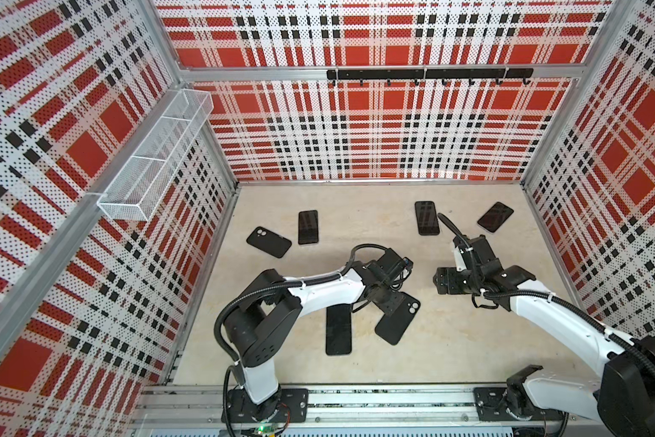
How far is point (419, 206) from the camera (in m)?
1.132
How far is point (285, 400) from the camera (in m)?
0.751
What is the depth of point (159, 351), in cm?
83.9
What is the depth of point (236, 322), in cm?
48.4
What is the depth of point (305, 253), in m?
1.024
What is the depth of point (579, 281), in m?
0.979
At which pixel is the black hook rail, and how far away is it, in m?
(333, 75), 0.891 m
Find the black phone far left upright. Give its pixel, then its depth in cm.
(308, 230), 107.8 cm
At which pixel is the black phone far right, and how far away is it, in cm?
(499, 214), 116.0 cm
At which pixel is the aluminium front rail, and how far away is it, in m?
(183, 404), 0.764 m
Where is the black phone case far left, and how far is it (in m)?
(264, 239), 1.067 m
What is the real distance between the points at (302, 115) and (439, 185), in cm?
60.3
